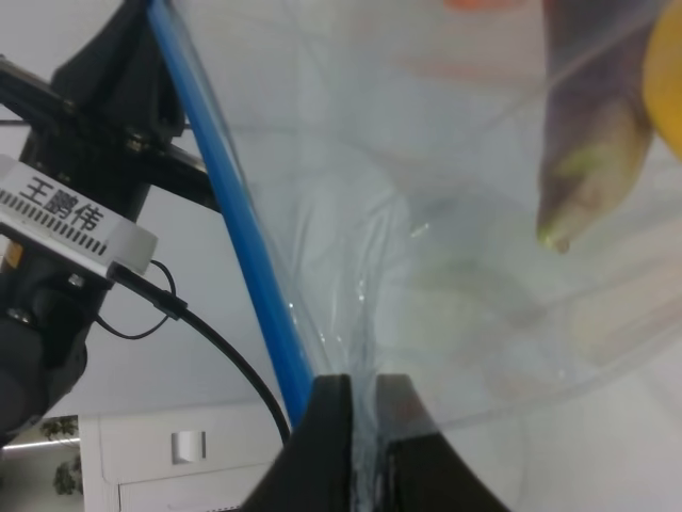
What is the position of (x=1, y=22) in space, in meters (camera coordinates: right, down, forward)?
(-0.330, -0.226, 0.632)

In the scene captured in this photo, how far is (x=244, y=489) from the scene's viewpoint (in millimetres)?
1458

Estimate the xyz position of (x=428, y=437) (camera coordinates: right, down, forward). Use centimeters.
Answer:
(1.2, 2.6, 9.4)

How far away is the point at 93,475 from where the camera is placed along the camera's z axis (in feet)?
4.409

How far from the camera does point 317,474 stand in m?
0.084

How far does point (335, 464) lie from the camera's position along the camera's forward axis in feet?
0.282

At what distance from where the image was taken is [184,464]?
1.391 metres

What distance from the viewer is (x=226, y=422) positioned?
1.376 metres

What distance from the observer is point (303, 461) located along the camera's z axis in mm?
87

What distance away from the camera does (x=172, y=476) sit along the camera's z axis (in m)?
1.391

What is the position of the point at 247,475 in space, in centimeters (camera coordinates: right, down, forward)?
(-21.0, 48.0, 143.6)

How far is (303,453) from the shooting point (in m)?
0.088
